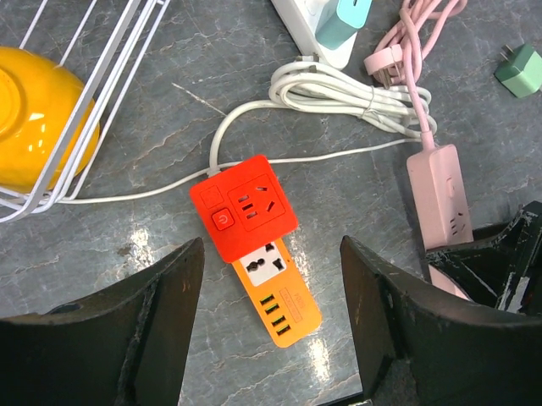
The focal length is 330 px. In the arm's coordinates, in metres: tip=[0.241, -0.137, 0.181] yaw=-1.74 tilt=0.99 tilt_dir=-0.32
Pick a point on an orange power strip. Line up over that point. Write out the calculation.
Orange power strip: at (275, 287)
Going straight down, the gripper lands at: (247, 242)
Gap right in the image ≈ 0.033 m
Gap up in the image ≈ -0.040 m
Image right, in the arm's axes = (cos(yaw), sin(yaw)) = (cos(-1.74), sin(-1.74)) = (-0.168, -0.986)
Image up, in the arm's axes = (-sin(yaw), cos(yaw)) = (0.986, -0.168)
Move = gap right × image right + gap up × image up = 0.033 × (-0.168, -0.986) + (-0.040) × (0.986, -0.168) = (-0.045, -0.026) m
Goal = tip + move = (0.241, -0.137) + (-0.045, -0.026) = (0.196, -0.163) m
Distance to move = √((-0.045)² + (-0.026)²) = 0.052 m
Already lined up (within 0.02 m)? 0.052 ≥ 0.02, so no
